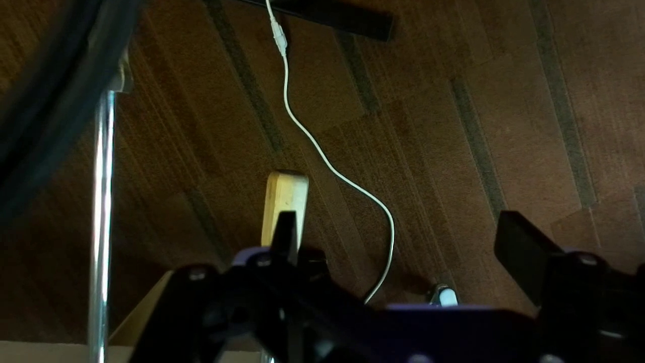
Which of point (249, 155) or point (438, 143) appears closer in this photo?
point (249, 155)

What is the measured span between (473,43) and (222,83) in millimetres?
804

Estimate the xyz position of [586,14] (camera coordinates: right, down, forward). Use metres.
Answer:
(0.862, -0.552, 1.219)

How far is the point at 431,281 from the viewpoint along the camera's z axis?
1330 millimetres

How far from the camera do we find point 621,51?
1.26 m

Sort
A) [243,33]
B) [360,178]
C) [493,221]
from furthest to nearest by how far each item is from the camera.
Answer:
[493,221] → [360,178] → [243,33]

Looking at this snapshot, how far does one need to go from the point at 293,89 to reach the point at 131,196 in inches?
23.36

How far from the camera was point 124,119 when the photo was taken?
108.8cm

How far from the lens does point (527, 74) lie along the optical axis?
123.2 cm

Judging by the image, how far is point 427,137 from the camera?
48.30 inches

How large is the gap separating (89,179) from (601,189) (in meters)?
1.73

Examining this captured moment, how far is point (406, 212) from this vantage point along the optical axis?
49.93 inches

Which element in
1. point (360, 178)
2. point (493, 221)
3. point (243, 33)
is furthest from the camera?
point (493, 221)

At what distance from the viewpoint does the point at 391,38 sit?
1151mm

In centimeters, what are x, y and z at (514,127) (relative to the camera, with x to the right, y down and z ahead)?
(64.4, -18.7, 126.0)

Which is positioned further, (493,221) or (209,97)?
(493,221)

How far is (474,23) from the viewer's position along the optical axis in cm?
117.6

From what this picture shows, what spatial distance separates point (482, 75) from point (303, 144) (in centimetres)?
63.0

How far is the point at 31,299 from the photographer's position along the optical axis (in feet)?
3.76

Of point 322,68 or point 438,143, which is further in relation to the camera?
point 438,143

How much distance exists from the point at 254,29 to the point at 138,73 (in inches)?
14.15

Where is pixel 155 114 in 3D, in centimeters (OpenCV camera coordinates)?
(-50.4, -20.2, 109.9)

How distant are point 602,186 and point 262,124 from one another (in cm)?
123.6
